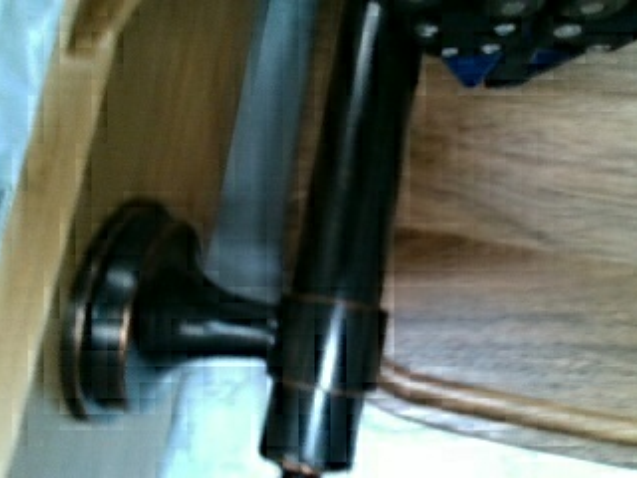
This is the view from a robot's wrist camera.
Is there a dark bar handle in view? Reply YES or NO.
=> YES.
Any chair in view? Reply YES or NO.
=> NO.
